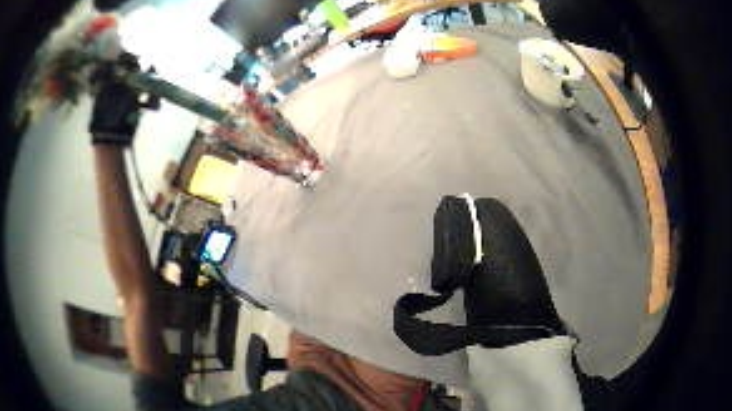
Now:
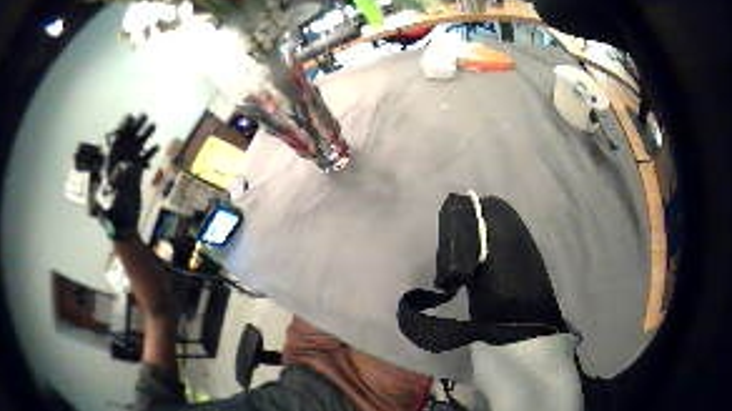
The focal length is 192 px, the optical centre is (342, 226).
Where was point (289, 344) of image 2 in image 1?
[291, 350]
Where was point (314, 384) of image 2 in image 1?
[316, 385]
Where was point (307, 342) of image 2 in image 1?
[305, 345]
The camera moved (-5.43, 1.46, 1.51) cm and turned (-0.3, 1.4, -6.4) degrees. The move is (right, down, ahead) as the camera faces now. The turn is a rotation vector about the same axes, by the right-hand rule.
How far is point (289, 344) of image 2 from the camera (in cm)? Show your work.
Same point in image 1: (291, 350)
Lens distortion: too large to triangulate
Depth by eye ≈ 53.4 cm
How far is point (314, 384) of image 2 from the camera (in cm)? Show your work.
Same point in image 1: (316, 385)
Lens distortion: too large to triangulate
Depth by eye ≈ 38.2 cm
